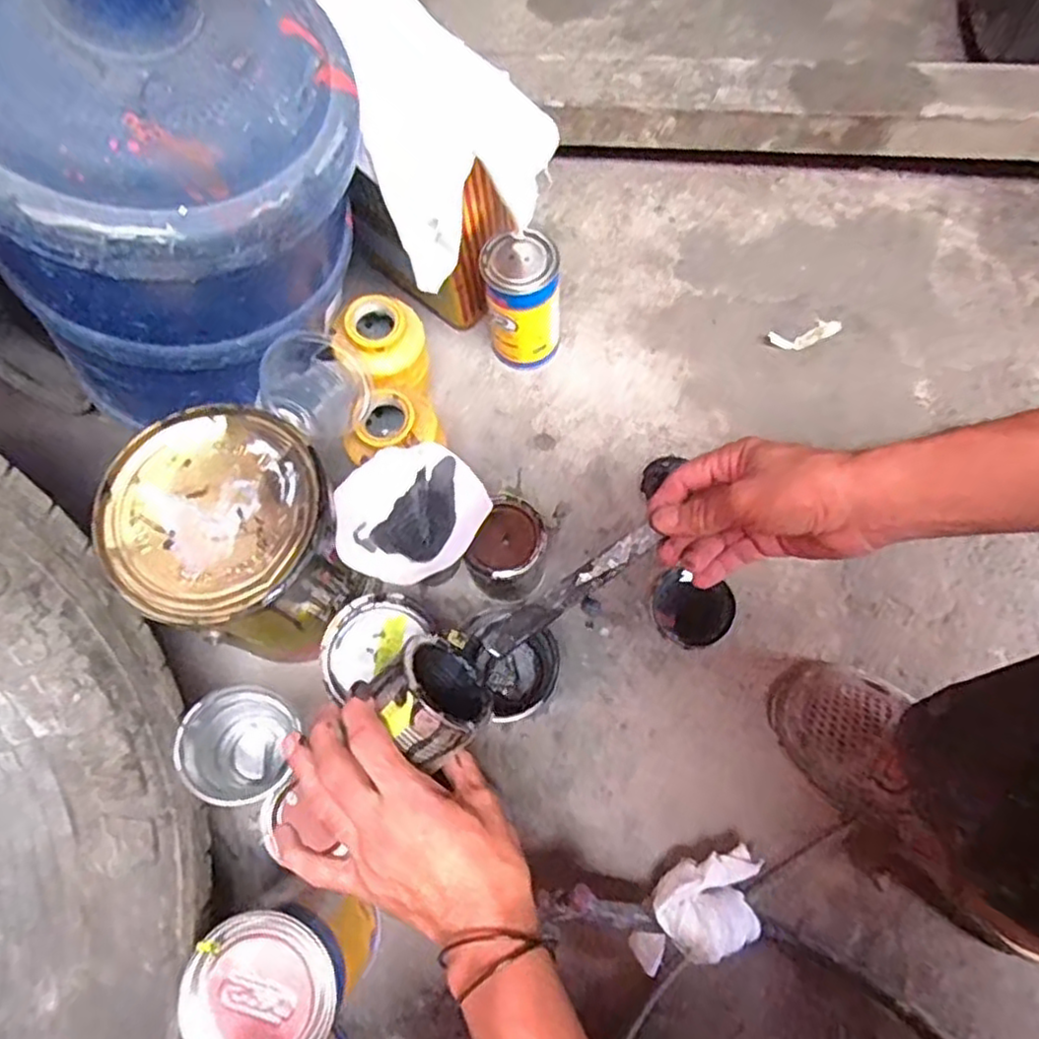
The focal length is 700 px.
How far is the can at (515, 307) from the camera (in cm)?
69.6
